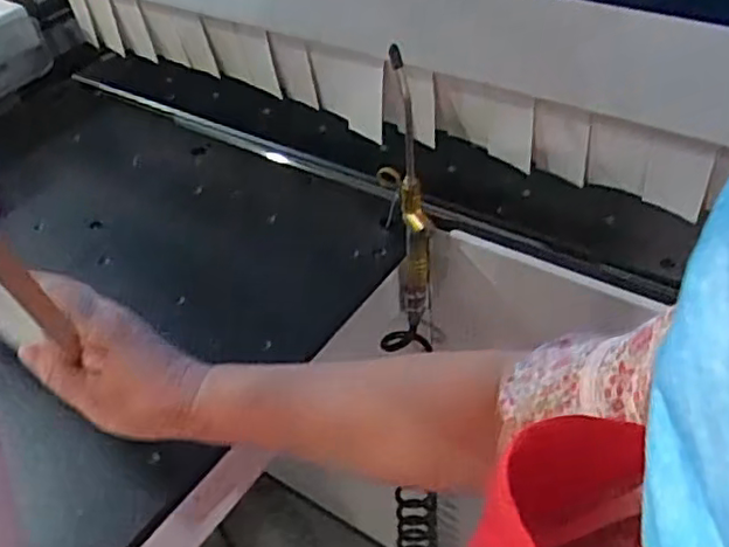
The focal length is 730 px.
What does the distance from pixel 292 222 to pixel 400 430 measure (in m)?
0.351

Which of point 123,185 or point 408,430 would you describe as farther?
point 123,185

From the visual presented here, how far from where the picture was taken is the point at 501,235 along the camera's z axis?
2.269 feet

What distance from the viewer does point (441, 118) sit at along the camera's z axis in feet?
2.333

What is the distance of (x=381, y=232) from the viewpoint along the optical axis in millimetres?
709

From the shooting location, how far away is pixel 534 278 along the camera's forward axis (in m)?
0.678

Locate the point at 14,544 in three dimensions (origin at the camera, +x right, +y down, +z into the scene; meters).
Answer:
(-0.115, 0.089, 0.239)

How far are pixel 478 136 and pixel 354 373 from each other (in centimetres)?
32.8

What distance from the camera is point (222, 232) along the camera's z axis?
76.6 cm

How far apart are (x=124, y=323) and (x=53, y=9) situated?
41.31 inches

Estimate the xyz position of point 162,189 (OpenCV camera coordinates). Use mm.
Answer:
(-238, -98, 855)

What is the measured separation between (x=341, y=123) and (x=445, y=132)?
12.7 centimetres

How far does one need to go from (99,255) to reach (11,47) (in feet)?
1.216

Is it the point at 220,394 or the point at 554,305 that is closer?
the point at 220,394

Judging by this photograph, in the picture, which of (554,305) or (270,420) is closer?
(270,420)

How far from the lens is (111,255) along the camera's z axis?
0.730 m

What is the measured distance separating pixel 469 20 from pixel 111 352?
35.7cm

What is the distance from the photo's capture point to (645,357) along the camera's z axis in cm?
34.4

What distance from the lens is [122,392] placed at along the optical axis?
442mm

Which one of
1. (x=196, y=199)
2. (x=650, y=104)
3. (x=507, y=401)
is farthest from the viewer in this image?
(x=196, y=199)

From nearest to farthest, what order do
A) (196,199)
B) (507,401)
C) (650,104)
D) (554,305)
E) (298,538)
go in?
(507,401) < (650,104) < (554,305) < (196,199) < (298,538)

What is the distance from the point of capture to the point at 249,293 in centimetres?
68.2

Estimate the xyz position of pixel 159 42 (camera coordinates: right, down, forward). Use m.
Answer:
(-0.252, -0.283, 0.890)
